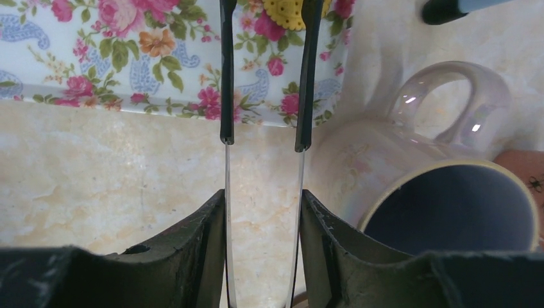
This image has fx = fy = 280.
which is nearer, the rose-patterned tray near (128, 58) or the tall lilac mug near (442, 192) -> tall lilac mug
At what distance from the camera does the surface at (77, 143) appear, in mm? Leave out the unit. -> 223
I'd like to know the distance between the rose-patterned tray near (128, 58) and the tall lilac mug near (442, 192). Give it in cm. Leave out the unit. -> 23.7
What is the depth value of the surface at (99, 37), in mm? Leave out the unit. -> 198
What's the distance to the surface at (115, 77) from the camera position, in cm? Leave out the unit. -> 20.7
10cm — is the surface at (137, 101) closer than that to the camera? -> no
